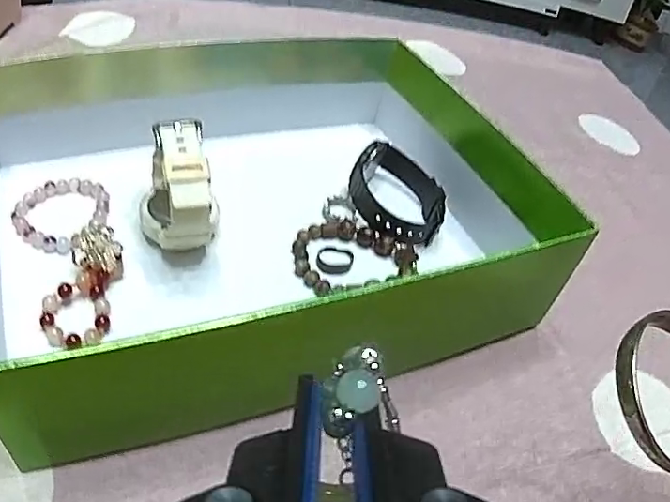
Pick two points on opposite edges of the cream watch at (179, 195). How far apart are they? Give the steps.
True size ≈ 6.7 cm
Endpoints: (179, 120), (179, 253)
Size in the image = 253 - 120 = 133 px
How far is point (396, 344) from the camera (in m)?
0.242
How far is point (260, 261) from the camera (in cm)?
30.4
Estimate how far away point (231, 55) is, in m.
0.335
